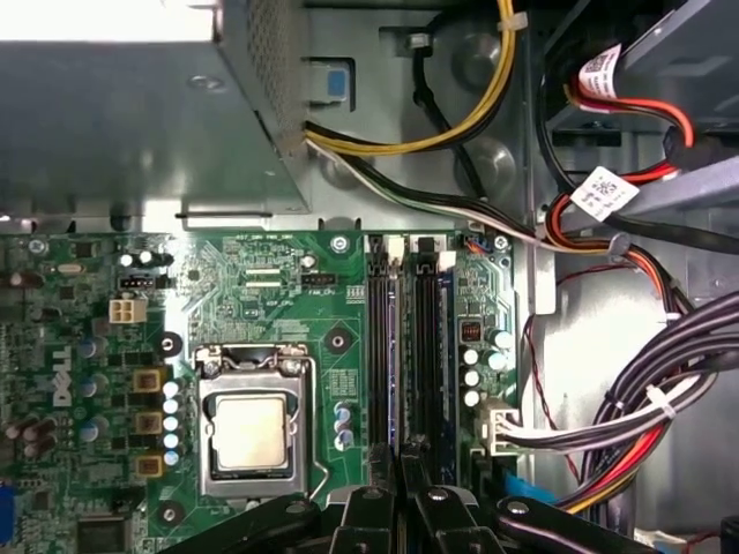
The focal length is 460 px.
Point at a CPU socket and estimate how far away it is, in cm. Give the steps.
Position in the image: (252, 395)
Opposite edges: (254, 345), (254, 498)
Size in pixels = 498 − 345 = 153 px
Real size ≈ 6.6 cm
Distance from the camera = focal length × real size / size in pixels = 460 × 6.6 / 153 = 19.8 cm
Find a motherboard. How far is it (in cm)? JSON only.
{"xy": [193, 377], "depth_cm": 20.0}
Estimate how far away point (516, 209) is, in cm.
21.9
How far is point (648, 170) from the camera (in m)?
0.153
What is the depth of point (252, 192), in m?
0.165
